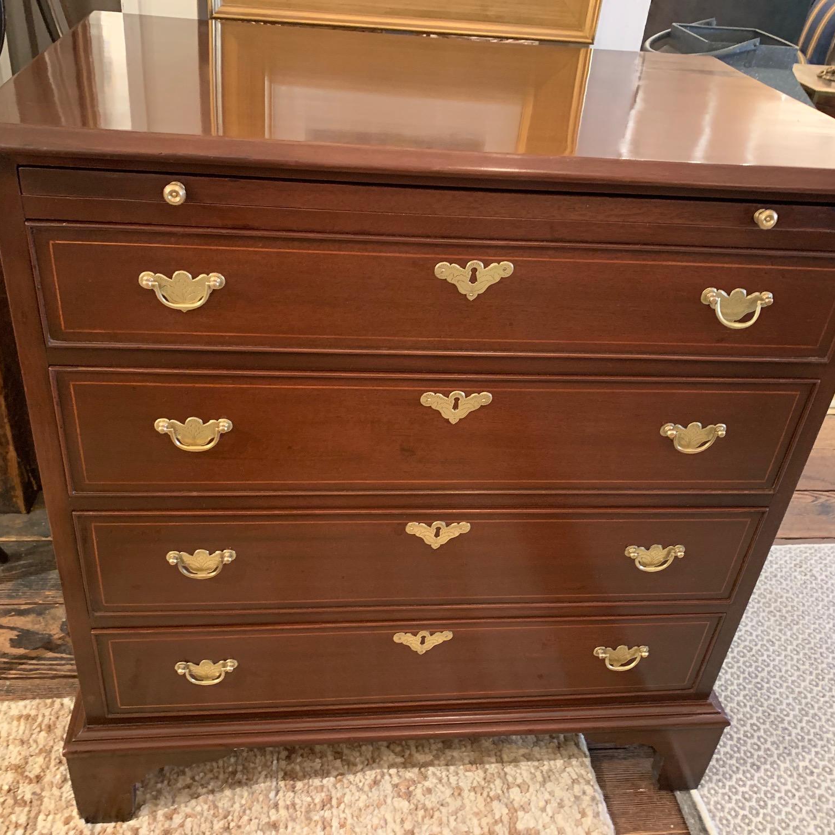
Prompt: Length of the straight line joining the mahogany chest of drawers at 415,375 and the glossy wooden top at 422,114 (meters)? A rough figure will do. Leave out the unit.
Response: 0.23

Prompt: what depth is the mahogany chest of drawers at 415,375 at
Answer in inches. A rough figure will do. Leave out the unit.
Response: 38

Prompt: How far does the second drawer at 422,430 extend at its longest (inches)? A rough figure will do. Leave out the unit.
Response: 27

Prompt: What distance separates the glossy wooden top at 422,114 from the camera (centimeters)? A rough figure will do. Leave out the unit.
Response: 94

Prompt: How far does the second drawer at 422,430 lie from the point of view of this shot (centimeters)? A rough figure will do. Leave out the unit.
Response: 99

